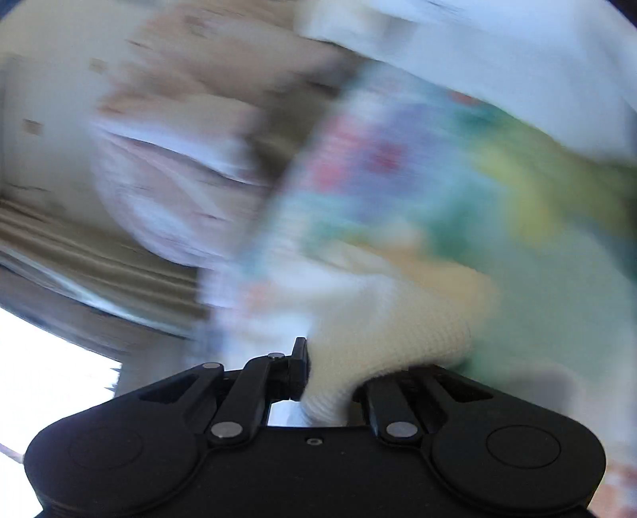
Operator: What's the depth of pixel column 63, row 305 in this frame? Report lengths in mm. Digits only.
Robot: 1113
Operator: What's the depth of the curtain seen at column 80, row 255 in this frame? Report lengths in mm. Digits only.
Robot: 1099
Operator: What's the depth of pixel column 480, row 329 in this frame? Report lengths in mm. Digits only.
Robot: 142
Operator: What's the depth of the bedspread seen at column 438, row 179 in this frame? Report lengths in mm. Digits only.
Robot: 214
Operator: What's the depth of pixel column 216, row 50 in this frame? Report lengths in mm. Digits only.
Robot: 514
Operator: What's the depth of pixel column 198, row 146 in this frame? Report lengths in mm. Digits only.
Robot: 522
